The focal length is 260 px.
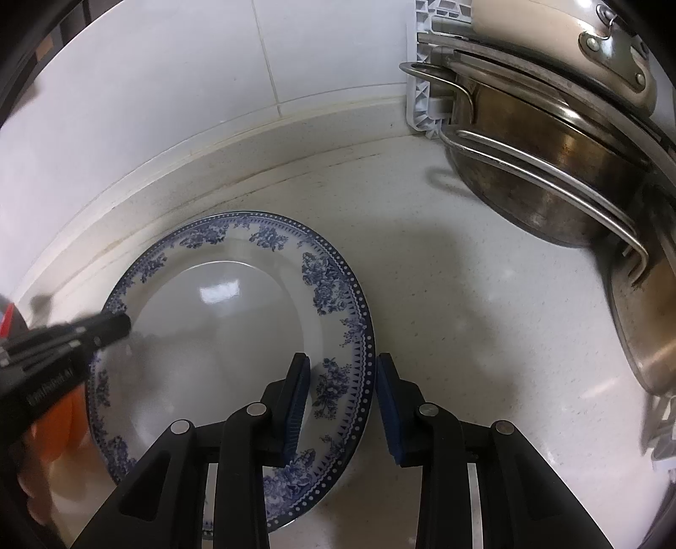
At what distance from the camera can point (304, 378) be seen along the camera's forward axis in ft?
0.333

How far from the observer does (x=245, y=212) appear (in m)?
0.169

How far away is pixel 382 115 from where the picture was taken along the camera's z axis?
0.213m

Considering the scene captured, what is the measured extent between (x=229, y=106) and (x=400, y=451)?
0.260m

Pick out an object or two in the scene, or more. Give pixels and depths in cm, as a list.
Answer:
- counter [465, 304]: 13.3 cm
- white rack [423, 97]: 18.7 cm
- tiled wall [169, 105]: 14.3 cm

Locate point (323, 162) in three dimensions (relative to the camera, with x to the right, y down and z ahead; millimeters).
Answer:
(-16, -118, 219)

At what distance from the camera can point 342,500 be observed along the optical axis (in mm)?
89

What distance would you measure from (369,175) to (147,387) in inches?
8.94

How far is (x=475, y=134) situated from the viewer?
108 mm

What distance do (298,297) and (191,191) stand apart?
0.561ft

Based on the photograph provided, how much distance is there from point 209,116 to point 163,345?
191mm

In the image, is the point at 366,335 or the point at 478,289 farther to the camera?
the point at 478,289

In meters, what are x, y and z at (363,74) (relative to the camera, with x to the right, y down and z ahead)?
(0.021, -0.204, 0.182)

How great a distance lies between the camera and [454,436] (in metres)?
0.060

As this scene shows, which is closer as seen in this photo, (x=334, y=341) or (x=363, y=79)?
(x=334, y=341)

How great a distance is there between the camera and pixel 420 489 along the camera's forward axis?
0.088 m

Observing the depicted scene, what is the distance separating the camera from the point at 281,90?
0.573 ft

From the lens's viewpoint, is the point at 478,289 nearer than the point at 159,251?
Yes
